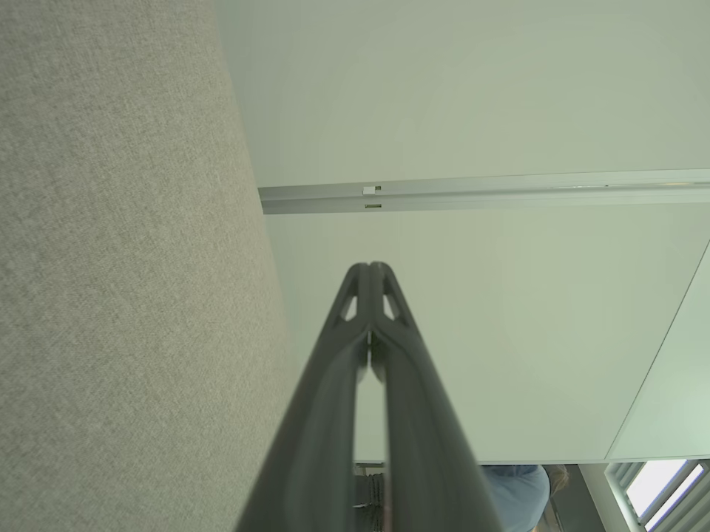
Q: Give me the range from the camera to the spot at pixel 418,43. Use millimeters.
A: ~537mm
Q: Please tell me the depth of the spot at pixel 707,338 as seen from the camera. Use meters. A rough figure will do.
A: ~0.82m
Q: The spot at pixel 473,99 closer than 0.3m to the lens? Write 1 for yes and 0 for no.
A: 0
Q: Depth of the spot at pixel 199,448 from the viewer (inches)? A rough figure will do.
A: ~10in
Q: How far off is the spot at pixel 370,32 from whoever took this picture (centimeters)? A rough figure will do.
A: ~54cm
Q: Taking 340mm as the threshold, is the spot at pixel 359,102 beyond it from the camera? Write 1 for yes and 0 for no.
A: 1
